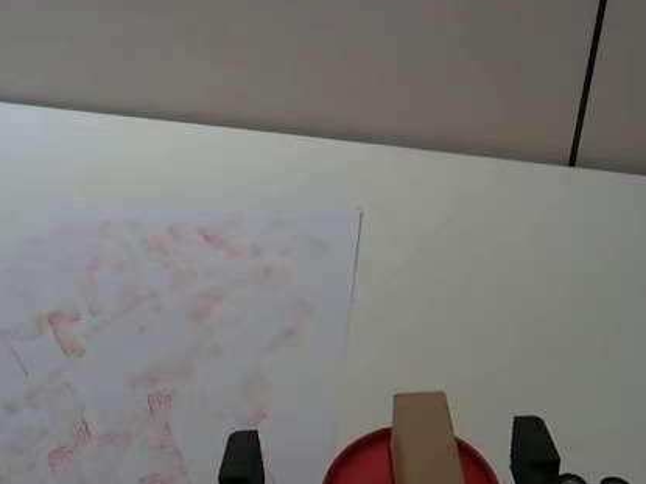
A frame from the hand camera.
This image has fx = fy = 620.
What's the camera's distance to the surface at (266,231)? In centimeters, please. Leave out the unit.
36.7
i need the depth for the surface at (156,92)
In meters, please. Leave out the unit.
0.502
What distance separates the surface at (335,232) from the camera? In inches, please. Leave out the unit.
14.3
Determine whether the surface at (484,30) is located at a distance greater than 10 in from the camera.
yes
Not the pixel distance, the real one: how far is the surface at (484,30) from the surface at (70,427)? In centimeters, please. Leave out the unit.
32.4
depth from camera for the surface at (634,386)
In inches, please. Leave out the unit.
10.0
